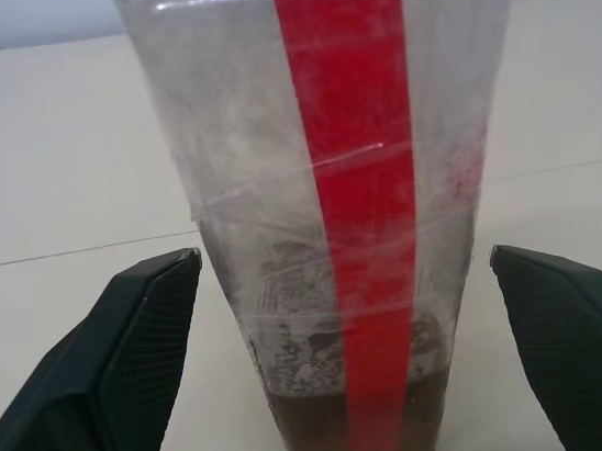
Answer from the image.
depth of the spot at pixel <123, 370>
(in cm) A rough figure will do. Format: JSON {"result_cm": 6}
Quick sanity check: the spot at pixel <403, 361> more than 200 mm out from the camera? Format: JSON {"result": false}
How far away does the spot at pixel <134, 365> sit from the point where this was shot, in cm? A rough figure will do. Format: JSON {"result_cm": 7}
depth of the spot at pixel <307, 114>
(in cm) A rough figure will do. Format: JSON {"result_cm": 6}
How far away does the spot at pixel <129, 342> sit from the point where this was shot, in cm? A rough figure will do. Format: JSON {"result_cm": 7}
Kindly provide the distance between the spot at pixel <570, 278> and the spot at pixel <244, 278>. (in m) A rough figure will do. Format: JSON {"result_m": 0.06}
